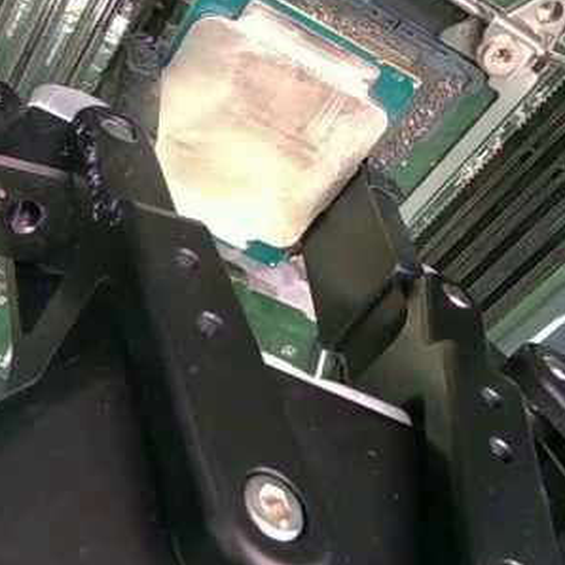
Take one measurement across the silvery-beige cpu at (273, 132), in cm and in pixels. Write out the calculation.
True size ≈ 4.1 cm
Edges: (163, 67), (349, 177)
Size in pixels = sqrt((349 - 163)^2 + (177 - 67)^2) = 216 px
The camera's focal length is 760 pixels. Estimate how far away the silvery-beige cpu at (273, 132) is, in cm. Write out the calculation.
Distance = focal length * true size / size in pixels = 760 * 4.1 / 216 = 14.4 cm
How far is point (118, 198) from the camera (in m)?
0.096
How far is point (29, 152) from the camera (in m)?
0.110
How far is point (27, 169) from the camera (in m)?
0.106
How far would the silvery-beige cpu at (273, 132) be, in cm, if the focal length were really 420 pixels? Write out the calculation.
Distance = focal length * true size / size in pixels = 420 * 4.1 / 216 = 8.0 cm
